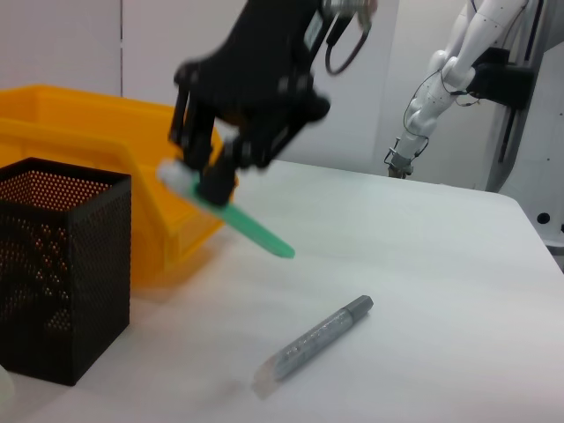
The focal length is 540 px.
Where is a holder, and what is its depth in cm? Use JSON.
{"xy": [63, 263], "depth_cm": 28.4}
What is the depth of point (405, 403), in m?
0.326
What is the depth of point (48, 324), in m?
0.299
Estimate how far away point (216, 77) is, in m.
0.283
